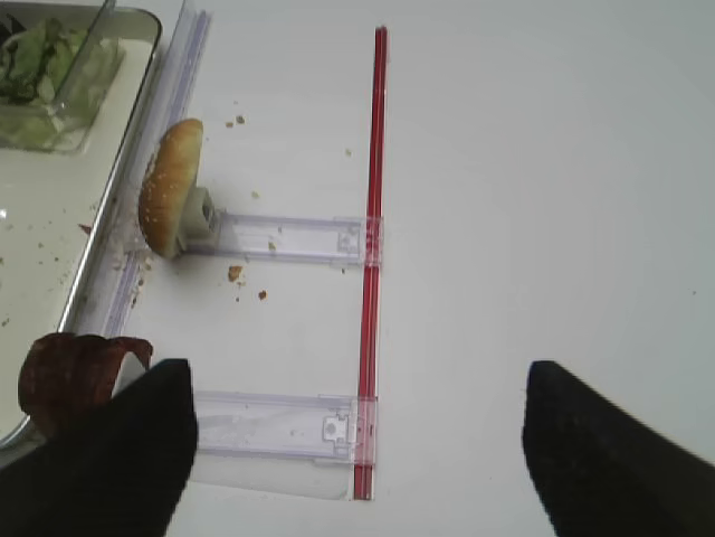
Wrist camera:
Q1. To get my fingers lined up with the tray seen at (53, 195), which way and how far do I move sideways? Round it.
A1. Estimate: 22 centimeters to the left.

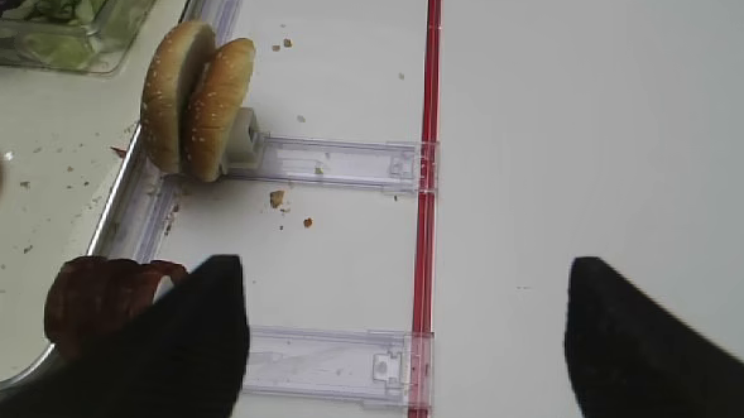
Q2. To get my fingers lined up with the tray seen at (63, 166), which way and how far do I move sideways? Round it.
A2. Estimate: 22 centimeters to the left.

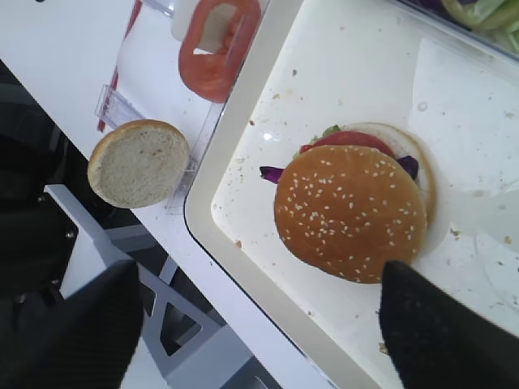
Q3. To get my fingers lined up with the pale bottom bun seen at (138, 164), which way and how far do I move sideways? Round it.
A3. Estimate: 10 centimeters to the left.

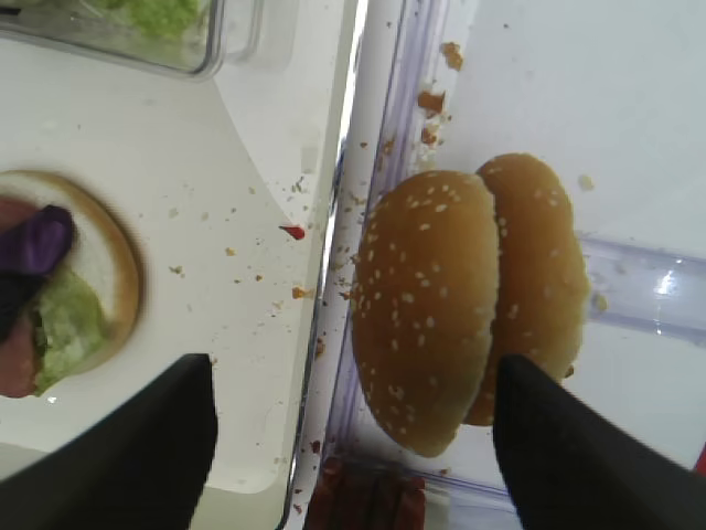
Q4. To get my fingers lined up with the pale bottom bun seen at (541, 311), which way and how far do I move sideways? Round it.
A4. Estimate: 5 centimeters to the right.

